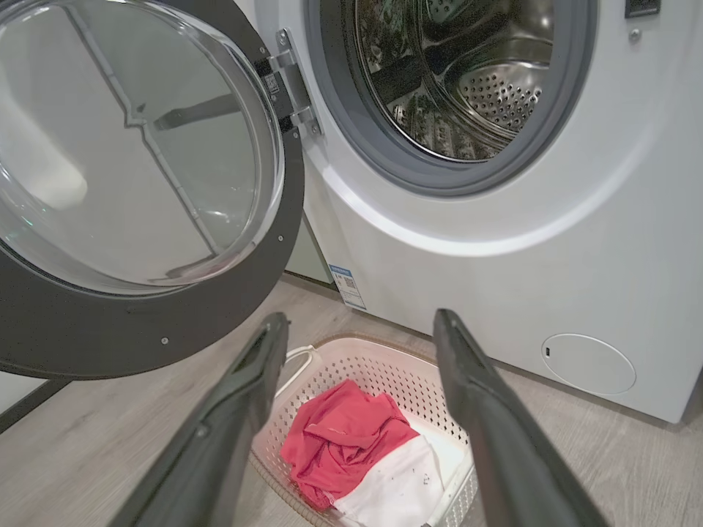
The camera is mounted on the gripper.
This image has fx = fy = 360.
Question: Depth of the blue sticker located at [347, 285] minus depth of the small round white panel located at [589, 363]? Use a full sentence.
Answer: In this image, the blue sticker located at [347, 285] is behind the small round white panel located at [589, 363] by roughly 312mm.

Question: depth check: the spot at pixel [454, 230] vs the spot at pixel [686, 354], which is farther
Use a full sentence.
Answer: Of the spot at pixel [454, 230] and the spot at pixel [686, 354], the one with the larger depth is the spot at pixel [454, 230].

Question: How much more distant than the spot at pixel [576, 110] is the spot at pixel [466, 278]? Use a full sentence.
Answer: The spot at pixel [466, 278] sits deeper in the scene than the spot at pixel [576, 110], by 200mm.

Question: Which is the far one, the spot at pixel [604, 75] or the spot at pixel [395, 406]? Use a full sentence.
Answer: For the spot at pixel [604, 75] versus the spot at pixel [395, 406], the deeper object is the spot at pixel [395, 406].

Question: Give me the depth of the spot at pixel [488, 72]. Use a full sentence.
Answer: The distance from the camera to the spot at pixel [488, 72] is 651mm.

